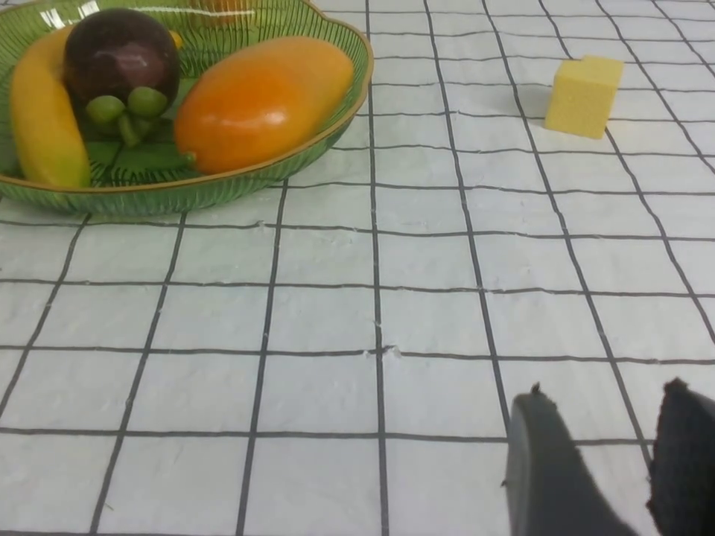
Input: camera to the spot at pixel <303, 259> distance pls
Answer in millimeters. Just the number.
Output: 321
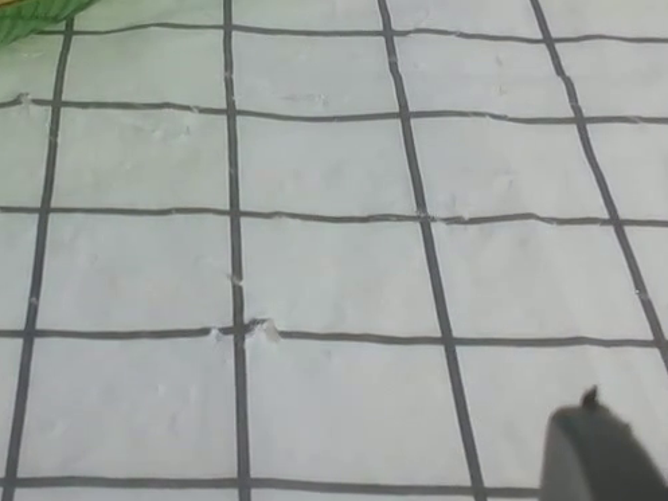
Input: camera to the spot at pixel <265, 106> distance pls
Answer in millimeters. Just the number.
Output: 335
